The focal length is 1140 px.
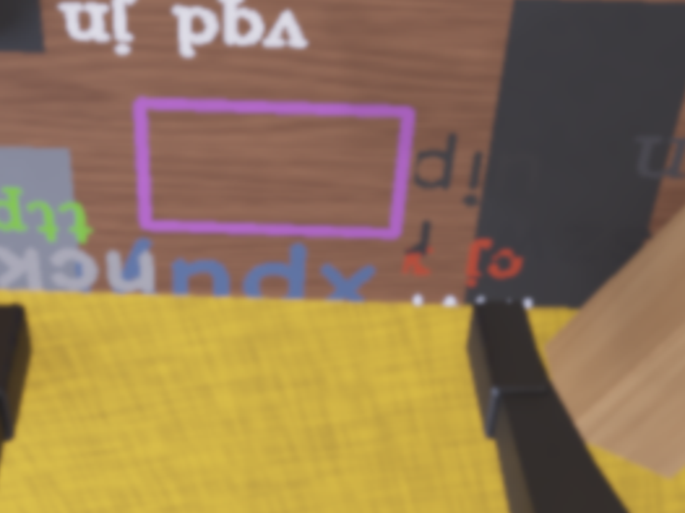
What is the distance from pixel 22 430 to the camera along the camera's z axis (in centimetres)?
44.4

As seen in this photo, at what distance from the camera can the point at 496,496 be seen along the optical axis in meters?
0.475

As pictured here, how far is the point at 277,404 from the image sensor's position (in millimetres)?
438

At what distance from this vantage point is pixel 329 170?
36.8cm

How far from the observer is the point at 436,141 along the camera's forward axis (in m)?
0.362

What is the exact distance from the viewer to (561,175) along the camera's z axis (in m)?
0.372
